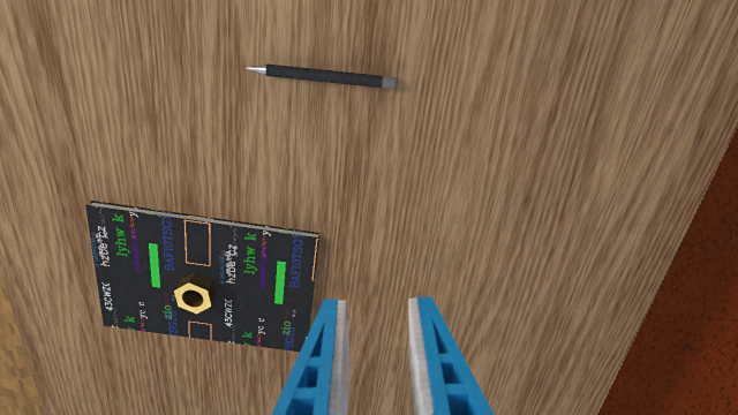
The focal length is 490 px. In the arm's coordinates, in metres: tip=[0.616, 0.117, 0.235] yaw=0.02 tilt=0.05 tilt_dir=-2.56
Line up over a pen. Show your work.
Pen: pixel (326, 76)
Spot straight below the gripper: (385, 64)
Gap right in the picture ≈ -0.045 m
Gap up in the picture ≈ -0.006 m
Picture right, in the arm's axes = (cos(yaw), sin(yaw)) = (cos(0.02), sin(0.02)) = (1.000, 0.020)
Picture up, in the arm's axes = (-sin(yaw), cos(yaw)) = (-0.020, 1.000)
Move = gap right × picture right + gap up × picture up = -0.045 × (1.000, 0.020) + (-0.006) × (-0.020, 1.000) = (-0.045, -0.007) m
New position = tip + move = (0.616, 0.117) + (-0.045, -0.007) = (0.571, 0.110) m
Distance to move = √((-0.045)² + (-0.007)²) = 0.046 m
Lined up before the move (within 0.02 m)? 0.046 ≥ 0.02, so no
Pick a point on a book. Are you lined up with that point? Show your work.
Book: pixel (217, 250)
Spot straight below the gripper: (385, 64)
Gap right in the picture ≈ -0.160 m
Gap up in the picture ≈ -0.164 m
Picture right, in the arm's axes = (cos(yaw), sin(yaw)) = (cos(0.02), sin(0.02)) = (1.000, 0.020)
Picture up, in the arm's axes = (-sin(yaw), cos(yaw)) = (-0.020, 1.000)
Move = gap right × picture right + gap up × picture up = -0.160 × (1.000, 0.020) + (-0.164) × (-0.020, 1.000) = (-0.157, -0.167) m
New position = tip + move = (0.616, 0.117) + (-0.157, -0.167) = (0.459, -0.050) m
Distance to move = √((-0.157)² + (-0.167)²) = 0.229 m
Lined up (within 0.02 m)? 0.229 ≥ 0.02, so no
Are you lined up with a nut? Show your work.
Nut: pixel (193, 299)
Spot straight below the gripper: (385, 64)
Gap right in the picture ≈ -0.191 m
Gap up in the picture ≈ -0.215 m
Picture right, in the arm's axes = (cos(yaw), sin(yaw)) = (cos(0.02), sin(0.02)) = (1.000, 0.020)
Picture up, in the arm's axes = (-sin(yaw), cos(yaw)) = (-0.020, 1.000)
Move = gap right × picture right + gap up × picture up = -0.191 × (1.000, 0.020) + (-0.215) × (-0.020, 1.000) = (-0.187, -0.219) m
New position = tip + move = (0.616, 0.117) + (-0.187, -0.219) = (0.429, -0.102) m
Distance to move = √((-0.187)² + (-0.219)²) = 0.288 m
Lined up (within 0.02 m)? 0.288 ≥ 0.02, so no
